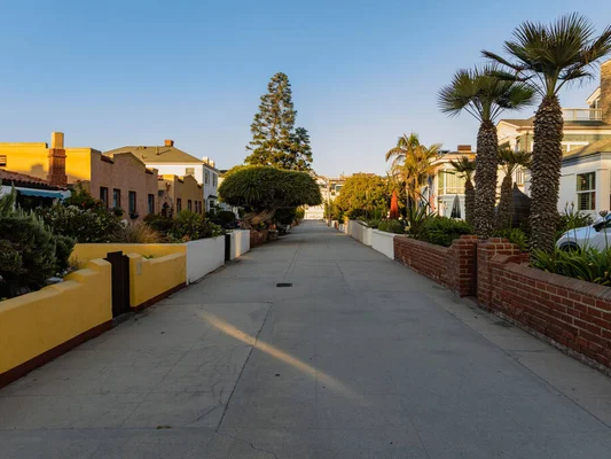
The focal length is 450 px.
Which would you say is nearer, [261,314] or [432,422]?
[432,422]

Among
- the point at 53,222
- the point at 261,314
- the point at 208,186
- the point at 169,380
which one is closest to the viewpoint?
the point at 169,380

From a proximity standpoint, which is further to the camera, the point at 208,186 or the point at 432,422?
the point at 208,186

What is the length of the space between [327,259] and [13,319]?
13.1 metres

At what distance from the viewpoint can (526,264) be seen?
23.3 ft

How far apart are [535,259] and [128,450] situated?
6.45 metres

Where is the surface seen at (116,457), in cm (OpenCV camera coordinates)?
(-132, 159, 312)

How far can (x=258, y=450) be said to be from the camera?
10.6 ft

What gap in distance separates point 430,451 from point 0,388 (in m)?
4.04

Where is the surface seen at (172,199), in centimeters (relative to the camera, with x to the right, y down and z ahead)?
(-1037, -237, 3474)

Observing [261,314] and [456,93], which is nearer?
[261,314]

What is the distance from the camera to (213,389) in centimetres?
435

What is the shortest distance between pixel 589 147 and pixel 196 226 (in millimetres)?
18025

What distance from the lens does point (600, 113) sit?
29.3m

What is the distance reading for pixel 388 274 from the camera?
12799mm

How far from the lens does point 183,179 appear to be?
38.8 meters

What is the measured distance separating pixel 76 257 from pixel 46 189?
9575 millimetres

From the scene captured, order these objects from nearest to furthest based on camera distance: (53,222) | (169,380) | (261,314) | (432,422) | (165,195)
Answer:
(432,422) < (169,380) < (261,314) < (53,222) < (165,195)

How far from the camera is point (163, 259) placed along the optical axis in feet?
30.8

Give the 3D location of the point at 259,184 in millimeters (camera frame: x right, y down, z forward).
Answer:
(-2811, -2772, 27302)

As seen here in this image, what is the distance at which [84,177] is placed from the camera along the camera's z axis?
21598 millimetres

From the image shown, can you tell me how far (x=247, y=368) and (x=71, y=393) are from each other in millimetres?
1734

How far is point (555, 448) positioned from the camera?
3216 millimetres
